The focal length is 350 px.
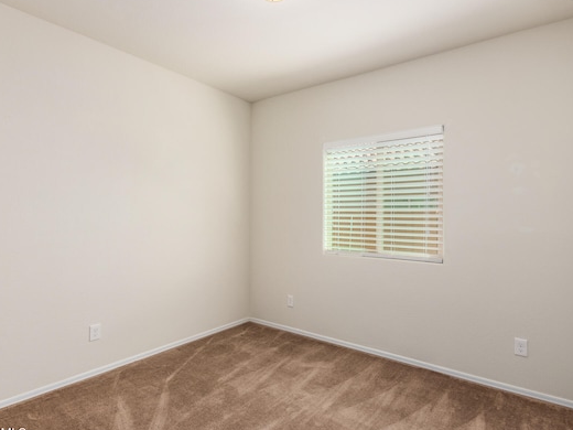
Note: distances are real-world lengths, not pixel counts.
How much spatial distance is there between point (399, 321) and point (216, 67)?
9.43ft

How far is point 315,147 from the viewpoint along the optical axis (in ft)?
12.0

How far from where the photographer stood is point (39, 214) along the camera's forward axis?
2.55 metres

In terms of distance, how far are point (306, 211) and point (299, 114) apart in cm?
106

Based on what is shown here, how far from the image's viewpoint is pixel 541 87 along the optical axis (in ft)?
7.78

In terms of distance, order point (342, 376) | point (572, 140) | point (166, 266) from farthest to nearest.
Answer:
1. point (166, 266)
2. point (342, 376)
3. point (572, 140)

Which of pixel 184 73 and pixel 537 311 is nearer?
pixel 537 311

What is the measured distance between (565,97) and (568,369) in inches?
73.2

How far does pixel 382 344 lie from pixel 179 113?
9.70 ft

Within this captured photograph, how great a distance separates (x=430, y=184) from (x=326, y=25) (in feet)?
4.92

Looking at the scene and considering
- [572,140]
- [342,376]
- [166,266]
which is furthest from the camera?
[166,266]

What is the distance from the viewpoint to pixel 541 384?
235 centimetres

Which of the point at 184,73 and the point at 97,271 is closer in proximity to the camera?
the point at 97,271

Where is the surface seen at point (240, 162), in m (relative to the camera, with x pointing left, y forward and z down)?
(0.53, 4.15, -0.62)

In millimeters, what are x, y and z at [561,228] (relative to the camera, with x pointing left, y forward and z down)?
(-1891, 2293, 95)

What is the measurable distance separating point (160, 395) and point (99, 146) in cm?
198

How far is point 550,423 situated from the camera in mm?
2077

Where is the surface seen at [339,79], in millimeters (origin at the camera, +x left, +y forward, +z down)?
(-542, 3467, -1353)

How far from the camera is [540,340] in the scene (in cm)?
236

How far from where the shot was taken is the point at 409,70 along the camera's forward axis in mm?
2999

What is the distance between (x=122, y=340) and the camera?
120 inches

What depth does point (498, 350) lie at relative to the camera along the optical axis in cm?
252

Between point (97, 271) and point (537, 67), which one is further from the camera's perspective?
point (97, 271)
